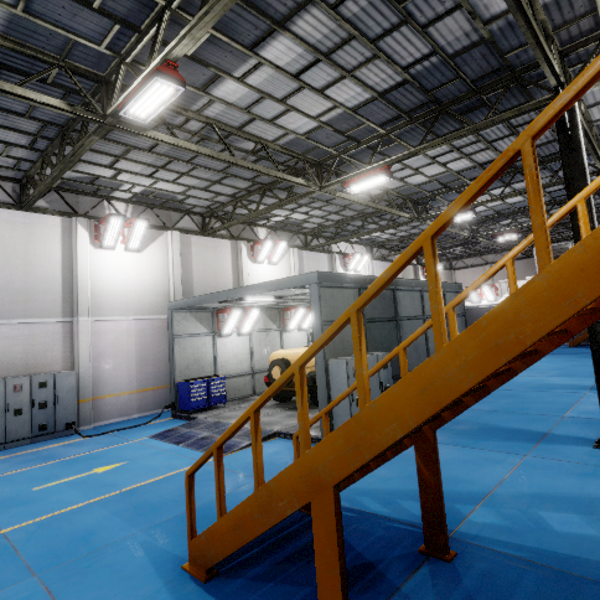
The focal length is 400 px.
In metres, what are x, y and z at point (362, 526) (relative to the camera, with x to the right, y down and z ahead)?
(0.94, 3.41, 6.13)

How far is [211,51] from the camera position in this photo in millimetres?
8446

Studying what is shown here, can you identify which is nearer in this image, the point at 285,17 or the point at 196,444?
the point at 285,17

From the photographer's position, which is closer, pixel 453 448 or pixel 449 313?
pixel 449 313

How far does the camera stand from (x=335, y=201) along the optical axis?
19.4 meters

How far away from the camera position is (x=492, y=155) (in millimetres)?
15346

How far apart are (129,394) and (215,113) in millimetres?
11415

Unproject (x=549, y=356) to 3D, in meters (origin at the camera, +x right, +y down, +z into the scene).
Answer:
(16.74, 3.74, 26.95)

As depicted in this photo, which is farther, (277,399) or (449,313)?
(277,399)

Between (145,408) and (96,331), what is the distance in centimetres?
379

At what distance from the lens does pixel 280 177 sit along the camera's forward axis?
42.2ft

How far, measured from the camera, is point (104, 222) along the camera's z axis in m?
15.9

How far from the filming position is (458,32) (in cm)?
850

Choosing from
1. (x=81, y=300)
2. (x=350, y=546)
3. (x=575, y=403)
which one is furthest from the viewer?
(x=81, y=300)

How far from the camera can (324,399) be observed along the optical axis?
10.4 meters

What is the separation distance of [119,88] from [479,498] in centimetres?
1082

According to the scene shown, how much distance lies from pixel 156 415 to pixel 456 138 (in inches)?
582

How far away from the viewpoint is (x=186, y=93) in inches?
388

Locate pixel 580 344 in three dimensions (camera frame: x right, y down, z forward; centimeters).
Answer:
(2400, 370, 3438)

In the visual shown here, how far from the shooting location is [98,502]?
25.5 ft

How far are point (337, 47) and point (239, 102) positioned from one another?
3.09 meters

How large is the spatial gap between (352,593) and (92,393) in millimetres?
13518

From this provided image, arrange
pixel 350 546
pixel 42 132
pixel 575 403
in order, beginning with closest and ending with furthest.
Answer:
pixel 350 546 < pixel 42 132 < pixel 575 403
